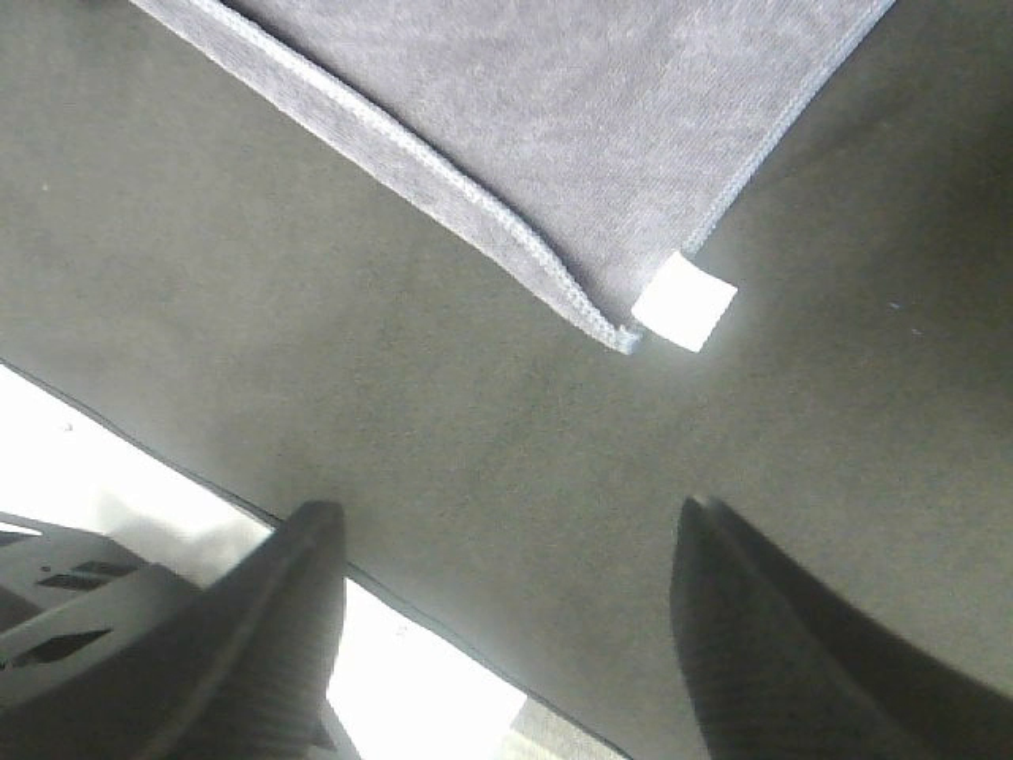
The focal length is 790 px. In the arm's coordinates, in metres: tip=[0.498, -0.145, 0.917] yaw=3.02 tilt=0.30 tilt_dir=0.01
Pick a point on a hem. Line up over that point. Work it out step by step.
Hem: at (494, 219)
Going straight down, the gripper lands at: (639, 262)
Error right in the picture ~ -0.051 m
Error up in the picture ~ 0.011 m
Picture right, in the arm's axes = (cos(yaw), sin(yaw)) = (cos(3.02), sin(3.02)) = (-0.993, 0.121)
Picture up, in the arm's axes = (-sin(yaw), cos(yaw)) = (-0.121, -0.993)
Move = error right * picture right + error up * picture up = -0.051 * (-0.993, 0.121) + 0.011 * (-0.121, -0.993) = (0.049, -0.017) m
New position = tip + move = (0.498, -0.145) + (0.049, -0.017) = (0.547, -0.162) m
Distance to move = sqrt(0.049**2 + (-0.017)**2) = 0.052 m
Lined up before moving (within 0.02 m)? 0.052 >= 0.02, so no
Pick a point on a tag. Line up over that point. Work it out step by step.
Tag: at (684, 303)
Going straight down, the gripper lands at: (639, 262)
Error right in the picture ~ 0.016 m
Error up in the picture ~ -0.012 m
Picture right, in the arm's axes = (cos(yaw), sin(yaw)) = (cos(3.02), sin(3.02)) = (-0.993, 0.121)
Picture up, in the arm's axes = (-sin(yaw), cos(yaw)) = (-0.121, -0.993)
Move = error right * picture right + error up * picture up = 0.016 * (-0.993, 0.121) + (-0.012) * (-0.121, -0.993) = (-0.014, 0.014) m
New position = tip + move = (0.498, -0.145) + (-0.014, 0.014) = (0.484, -0.131) m
Distance to move = sqrt((-0.014)**2 + 0.014**2) = 0.01980 m
Lined up before moving (within 0.02 m)? 0.01980 < 0.02, so yes
